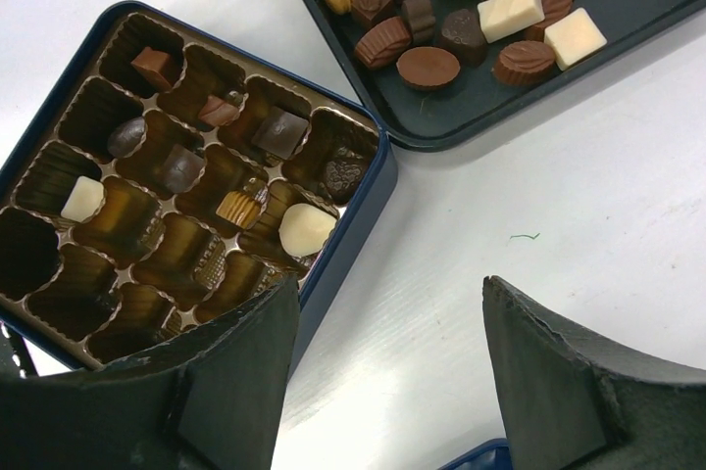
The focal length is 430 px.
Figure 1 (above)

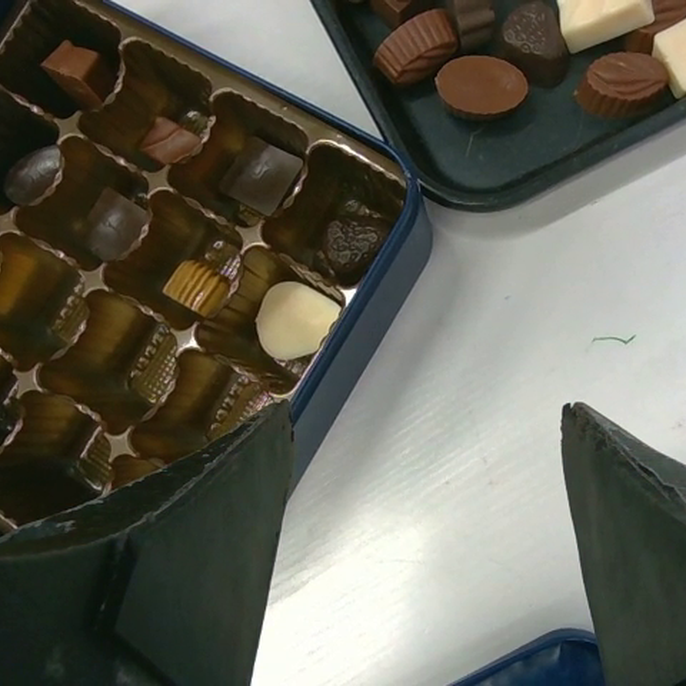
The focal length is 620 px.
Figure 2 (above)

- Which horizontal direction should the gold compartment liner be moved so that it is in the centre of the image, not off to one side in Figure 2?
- Right.
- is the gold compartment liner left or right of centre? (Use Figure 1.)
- Left.
